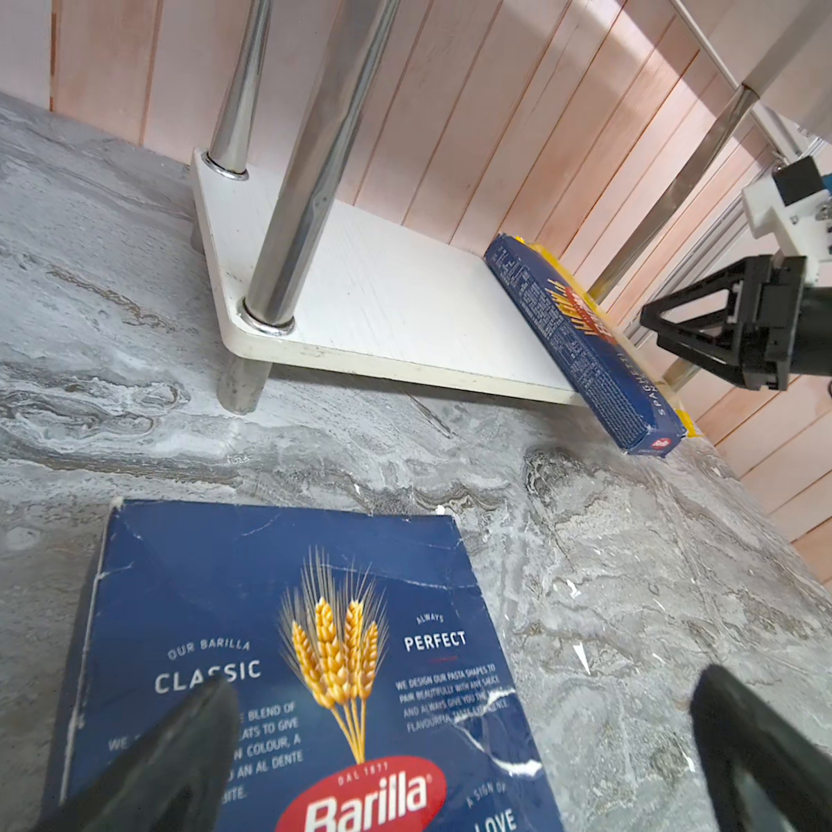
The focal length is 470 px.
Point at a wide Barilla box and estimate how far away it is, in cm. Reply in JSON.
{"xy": [259, 611], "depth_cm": 15.5}
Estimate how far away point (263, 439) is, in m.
0.286
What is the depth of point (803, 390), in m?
0.753
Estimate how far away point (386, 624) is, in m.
0.175
